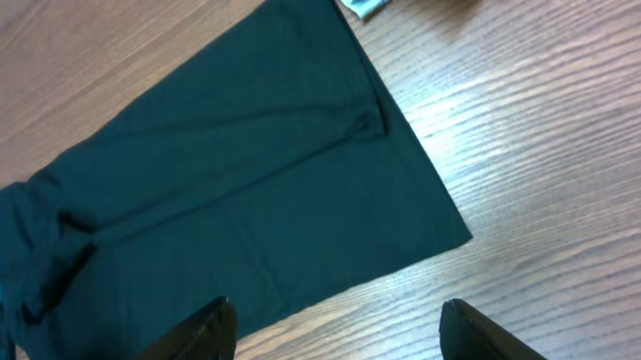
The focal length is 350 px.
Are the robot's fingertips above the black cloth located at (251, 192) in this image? no
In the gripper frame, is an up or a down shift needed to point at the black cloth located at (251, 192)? down
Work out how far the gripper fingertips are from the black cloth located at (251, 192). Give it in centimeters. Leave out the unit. 30.4
